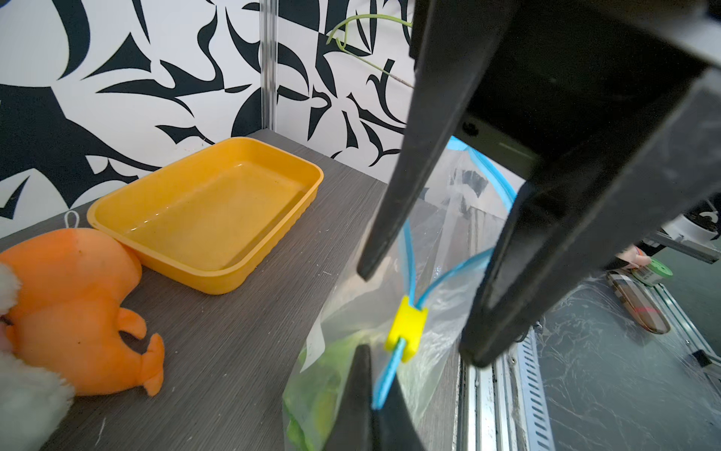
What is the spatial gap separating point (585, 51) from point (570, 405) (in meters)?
0.544

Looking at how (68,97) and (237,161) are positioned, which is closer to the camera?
(68,97)

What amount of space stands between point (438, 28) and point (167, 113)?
681mm

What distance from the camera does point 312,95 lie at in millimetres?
777

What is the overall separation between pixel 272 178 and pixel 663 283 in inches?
42.87

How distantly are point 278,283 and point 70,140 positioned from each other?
0.405 m

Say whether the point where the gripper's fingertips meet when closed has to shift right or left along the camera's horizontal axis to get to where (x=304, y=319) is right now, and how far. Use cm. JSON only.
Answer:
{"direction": "left", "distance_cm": 9.9}

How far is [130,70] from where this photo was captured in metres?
0.458

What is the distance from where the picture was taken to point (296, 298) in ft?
1.383

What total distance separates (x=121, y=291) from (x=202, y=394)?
0.159 meters

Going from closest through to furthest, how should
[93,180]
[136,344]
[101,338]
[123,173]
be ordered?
[101,338]
[136,344]
[93,180]
[123,173]

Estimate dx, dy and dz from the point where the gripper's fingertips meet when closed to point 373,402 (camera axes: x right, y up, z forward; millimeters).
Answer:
(2, 4, -28)

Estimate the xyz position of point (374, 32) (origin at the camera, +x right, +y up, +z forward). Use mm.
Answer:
(19, 438, 638)

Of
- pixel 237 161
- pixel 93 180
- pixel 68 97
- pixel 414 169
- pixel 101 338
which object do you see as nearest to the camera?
pixel 414 169

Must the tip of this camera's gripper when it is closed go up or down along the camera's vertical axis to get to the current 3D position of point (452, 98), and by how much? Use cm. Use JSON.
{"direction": "up", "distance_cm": 7.7}

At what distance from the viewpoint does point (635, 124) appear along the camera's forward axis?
2.41 inches

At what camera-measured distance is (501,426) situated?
0.358 meters

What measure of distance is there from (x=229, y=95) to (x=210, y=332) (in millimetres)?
586

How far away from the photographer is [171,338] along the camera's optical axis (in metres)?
0.332

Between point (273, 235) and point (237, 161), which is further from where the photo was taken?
point (237, 161)

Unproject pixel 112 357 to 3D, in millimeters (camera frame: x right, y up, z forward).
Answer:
(-274, -142, 270)

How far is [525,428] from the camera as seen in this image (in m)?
0.363

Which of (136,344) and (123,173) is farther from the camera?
(123,173)

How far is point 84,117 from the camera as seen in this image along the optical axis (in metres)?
0.421

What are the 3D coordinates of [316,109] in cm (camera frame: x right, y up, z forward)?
(-16.2, 31.7, 79.8)

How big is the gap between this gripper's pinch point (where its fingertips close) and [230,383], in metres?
0.315

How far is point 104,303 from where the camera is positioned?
291 mm
